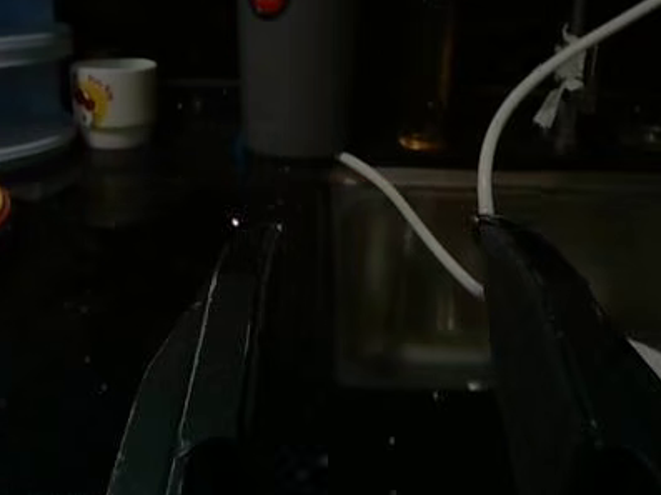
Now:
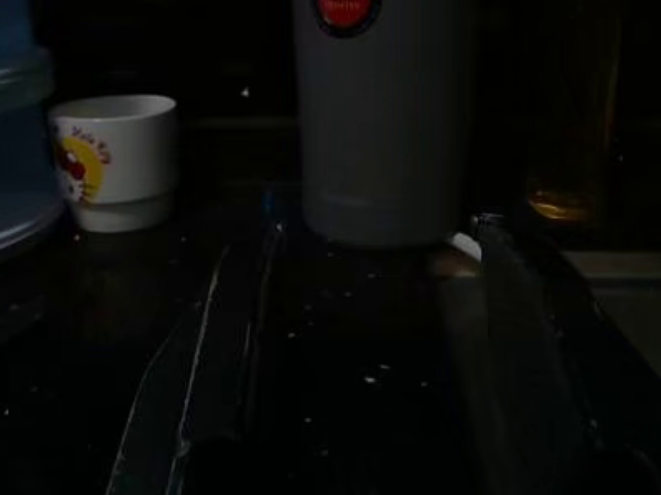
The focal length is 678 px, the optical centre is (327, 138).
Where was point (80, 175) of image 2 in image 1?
[92, 108]
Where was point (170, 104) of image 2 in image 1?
[153, 64]
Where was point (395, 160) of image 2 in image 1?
[300, 101]
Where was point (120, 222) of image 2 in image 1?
[117, 141]
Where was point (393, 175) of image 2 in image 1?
[299, 111]
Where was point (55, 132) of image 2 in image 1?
[75, 78]
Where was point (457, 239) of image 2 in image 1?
[343, 156]
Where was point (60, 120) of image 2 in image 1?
[79, 70]
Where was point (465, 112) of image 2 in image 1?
[347, 72]
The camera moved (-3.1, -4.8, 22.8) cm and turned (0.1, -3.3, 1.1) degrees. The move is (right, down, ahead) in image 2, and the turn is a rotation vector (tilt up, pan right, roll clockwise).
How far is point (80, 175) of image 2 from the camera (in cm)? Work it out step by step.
Same point in image 1: (92, 108)
Lens distortion: small
With the camera's turn undone = (92, 108) rotated by (-0.1, 3.3, -1.1) degrees = (134, 114)
Shift in y = 114 - 175 = -61 px
Pixels from centre = 114 - 138 = -24 px
Depth = (focal length × move down - pixels from centre × move ahead) / shift = (678 × (-4.8) - (-24) × 22.8) / (-61) = (-3254.4 - (-547.2)) / (-61) = -2707.2 / (-61) = 44.4 cm
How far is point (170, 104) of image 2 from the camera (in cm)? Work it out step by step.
Same point in image 1: (153, 64)
Lens distortion: small
With the camera's turn undone = (153, 64) rotated by (-0.1, 3.3, -1.1) degrees = (193, 69)
Shift in y = 69 - 104 = -35 px
Pixels from centre = 69 - 138 = -69 px
Depth = (focal length × move down - pixels from centre × move ahead) / shift = (678 × (-4.8) - (-69) × 22.8) / (-35) = (-3254.4 - (-1573.2)) / (-35) = -1681.2 / (-35) = 48.0 cm
